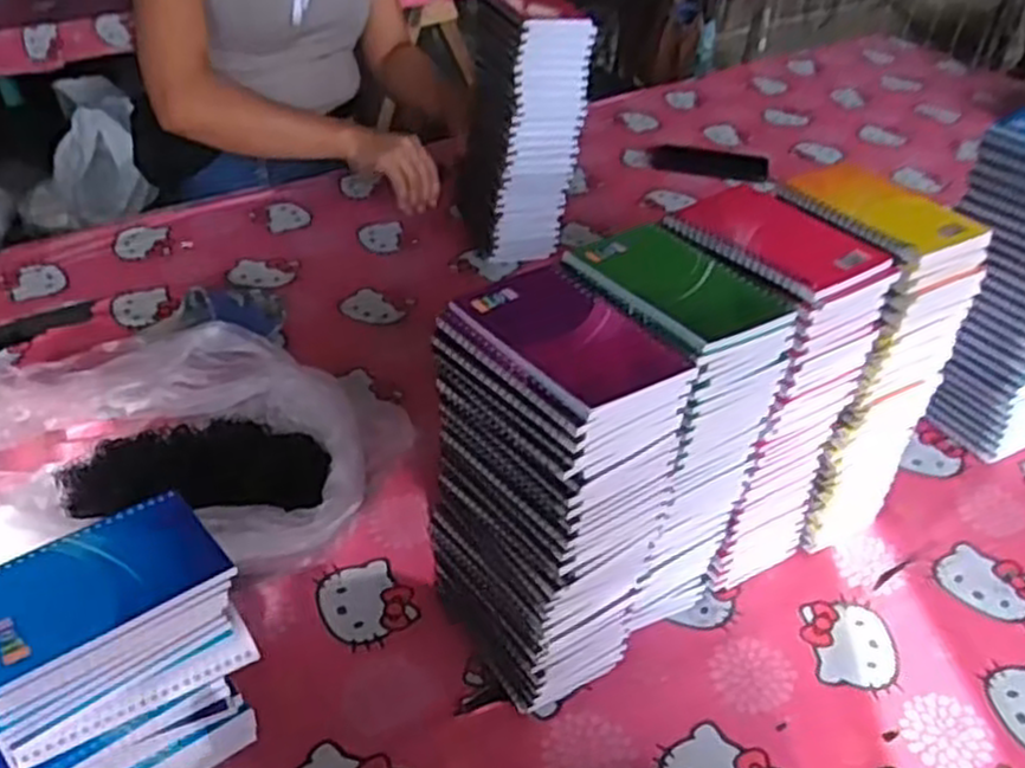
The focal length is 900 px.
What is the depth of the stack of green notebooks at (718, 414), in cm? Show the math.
Edges: (635, 226), (702, 597)
Actual size ≈ 27.3 cm
Size in pixels = √((702 − 635)² + (597 − 226)²) = 377 px
Depth = focal length × actual size ÷ size in pixels = 900 × 27.3 ÷ 377 = 65.2 cm
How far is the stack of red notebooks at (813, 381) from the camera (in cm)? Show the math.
Edges: (738, 184), (788, 557)
Actual size ≈ 29.0 cm
Size in pixels = √((788 − 738)² + (557 − 184)²) = 376 px
Depth = focal length × actual size ÷ size in pixels = 900 × 29.0 ÷ 376 = 69.4 cm
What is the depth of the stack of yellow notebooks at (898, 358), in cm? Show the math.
Edges: (832, 166), (859, 533)
Actual size ≈ 29.5 cm
Size in pixels = √((859 − 832)² + (533 − 166)²) = 368 px
Depth = focal length × actual size ÷ size in pixels = 900 × 29.5 ÷ 368 = 72.1 cm
